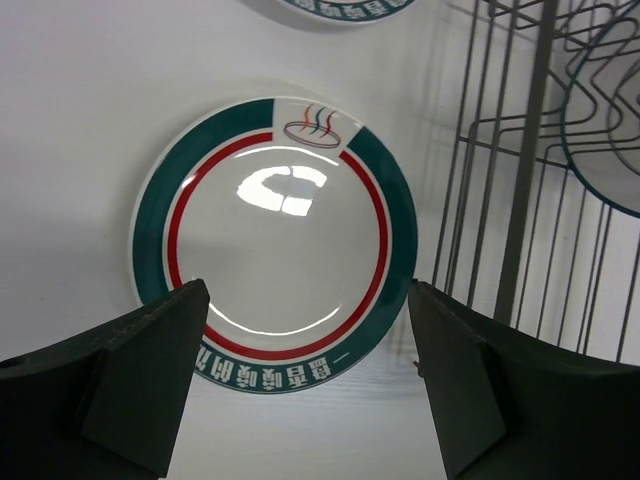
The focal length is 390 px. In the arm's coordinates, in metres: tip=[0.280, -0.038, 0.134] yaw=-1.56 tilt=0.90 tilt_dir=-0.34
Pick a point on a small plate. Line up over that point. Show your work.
Small plate: pixel (276, 202)
Going straight down, the gripper lands at: (236, 259)
Offset right in the image ~ 0.027 m
Offset up in the image ~ 0.040 m
Image right, in the arm's axes = (cos(yaw), sin(yaw)) = (cos(-1.56), sin(-1.56)) = (0.011, -1.000)
Image up, in the arm's axes = (-sin(yaw), cos(yaw)) = (1.000, 0.011)
Move = offset right * image right + offset up * image up = 0.027 * (0.011, -1.000) + 0.040 * (1.000, 0.011) = (0.040, -0.027) m
Goal = tip + move = (0.280, -0.038) + (0.040, -0.027) = (0.320, -0.065) m
Distance to move = sqrt(0.040**2 + (-0.027)**2) = 0.048 m
Lined up to begin with (within 0.02 m)? 0.048 >= 0.02, so no
